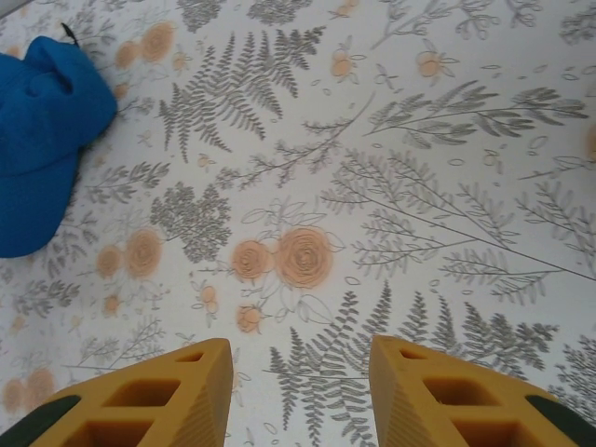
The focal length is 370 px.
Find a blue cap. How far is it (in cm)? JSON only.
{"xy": [57, 101], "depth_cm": 30.6}
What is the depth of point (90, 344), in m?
0.314
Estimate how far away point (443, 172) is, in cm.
20.7
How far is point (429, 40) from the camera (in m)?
0.222
